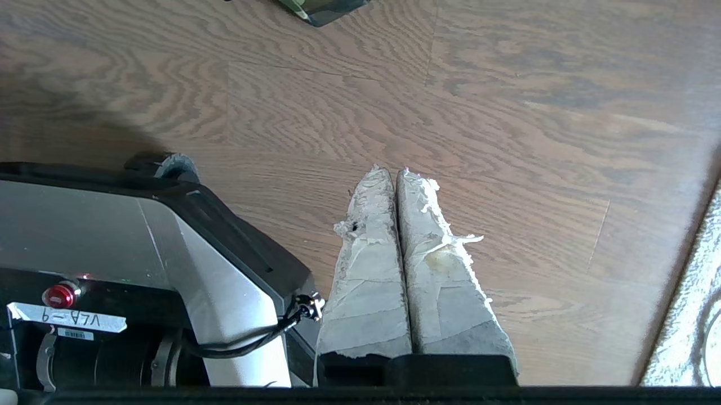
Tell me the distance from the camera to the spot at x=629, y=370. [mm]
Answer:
about 651 mm
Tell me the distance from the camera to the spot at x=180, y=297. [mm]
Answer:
about 379 mm
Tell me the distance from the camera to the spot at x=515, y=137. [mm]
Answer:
about 551 mm
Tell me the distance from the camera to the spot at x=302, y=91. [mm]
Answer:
about 557 mm
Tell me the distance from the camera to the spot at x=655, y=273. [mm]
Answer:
about 597 mm
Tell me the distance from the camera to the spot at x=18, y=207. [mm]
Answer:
about 356 mm
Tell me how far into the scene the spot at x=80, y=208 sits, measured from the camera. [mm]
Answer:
about 351 mm
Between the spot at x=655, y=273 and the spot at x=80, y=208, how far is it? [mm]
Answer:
about 807 mm
